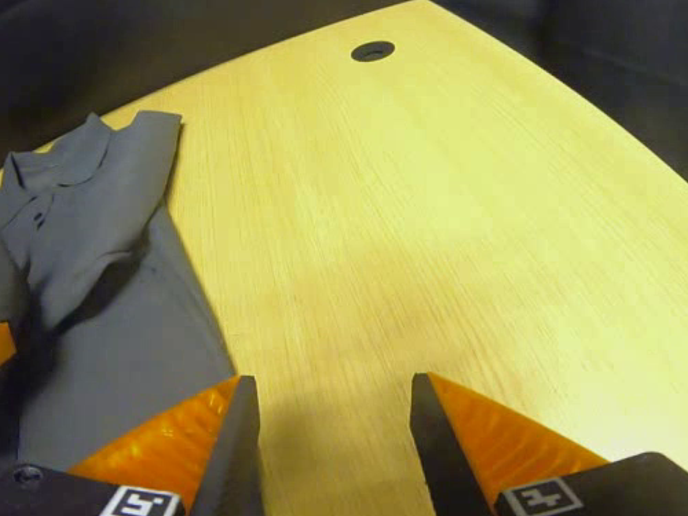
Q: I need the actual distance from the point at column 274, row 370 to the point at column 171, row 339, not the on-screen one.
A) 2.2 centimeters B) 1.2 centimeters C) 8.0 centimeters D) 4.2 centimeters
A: C
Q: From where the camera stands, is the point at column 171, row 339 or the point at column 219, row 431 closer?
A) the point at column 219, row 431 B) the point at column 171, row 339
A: A
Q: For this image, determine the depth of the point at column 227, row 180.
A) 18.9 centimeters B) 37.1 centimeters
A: B
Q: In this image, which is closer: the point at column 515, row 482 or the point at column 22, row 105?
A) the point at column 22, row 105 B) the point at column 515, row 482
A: B
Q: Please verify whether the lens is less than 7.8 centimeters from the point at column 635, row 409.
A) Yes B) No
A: B
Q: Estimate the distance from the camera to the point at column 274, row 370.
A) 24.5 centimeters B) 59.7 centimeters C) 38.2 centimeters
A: A
